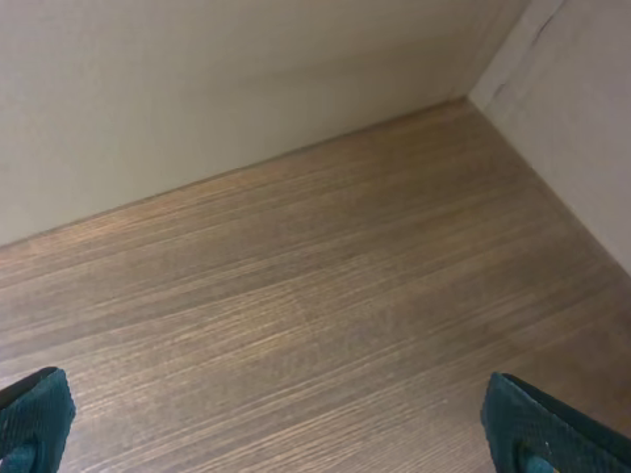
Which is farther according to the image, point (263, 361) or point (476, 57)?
point (476, 57)

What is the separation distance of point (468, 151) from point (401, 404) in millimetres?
300

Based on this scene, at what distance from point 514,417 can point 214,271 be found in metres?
0.332

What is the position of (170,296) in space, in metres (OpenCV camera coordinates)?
(-0.131, 0.054, 0.372)

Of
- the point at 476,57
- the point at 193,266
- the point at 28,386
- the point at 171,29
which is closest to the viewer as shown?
the point at 28,386

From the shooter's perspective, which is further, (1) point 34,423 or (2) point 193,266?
(2) point 193,266

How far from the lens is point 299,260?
1.345 feet

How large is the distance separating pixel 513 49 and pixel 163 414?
49.2 cm

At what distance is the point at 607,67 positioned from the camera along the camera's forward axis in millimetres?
397

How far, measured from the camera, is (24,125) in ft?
0.911

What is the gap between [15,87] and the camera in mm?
253

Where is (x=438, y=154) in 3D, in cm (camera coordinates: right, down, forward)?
(13.9, -9.4, 50.3)

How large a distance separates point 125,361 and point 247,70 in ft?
0.848

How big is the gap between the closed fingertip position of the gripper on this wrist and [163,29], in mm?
262

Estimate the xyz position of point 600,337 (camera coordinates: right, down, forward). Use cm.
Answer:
(26.1, 9.3, 41.7)

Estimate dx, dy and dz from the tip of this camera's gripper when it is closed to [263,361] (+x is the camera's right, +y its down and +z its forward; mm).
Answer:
(-35, 71, 263)

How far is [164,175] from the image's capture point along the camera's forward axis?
396 millimetres

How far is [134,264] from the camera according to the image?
38.1cm

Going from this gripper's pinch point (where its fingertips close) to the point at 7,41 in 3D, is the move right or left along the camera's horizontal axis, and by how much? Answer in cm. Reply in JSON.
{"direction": "left", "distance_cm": 16.8}

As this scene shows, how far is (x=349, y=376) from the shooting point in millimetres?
364

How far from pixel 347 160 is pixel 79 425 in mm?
357

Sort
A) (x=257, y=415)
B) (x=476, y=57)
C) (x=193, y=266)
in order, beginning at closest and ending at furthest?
(x=257, y=415), (x=193, y=266), (x=476, y=57)

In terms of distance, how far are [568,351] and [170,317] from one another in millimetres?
358

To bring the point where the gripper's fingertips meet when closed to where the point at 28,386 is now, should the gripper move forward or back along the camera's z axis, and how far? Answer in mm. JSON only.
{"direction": "back", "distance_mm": 19}

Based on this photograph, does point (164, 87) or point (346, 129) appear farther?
point (346, 129)

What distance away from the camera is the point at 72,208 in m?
0.372

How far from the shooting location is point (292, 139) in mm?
448
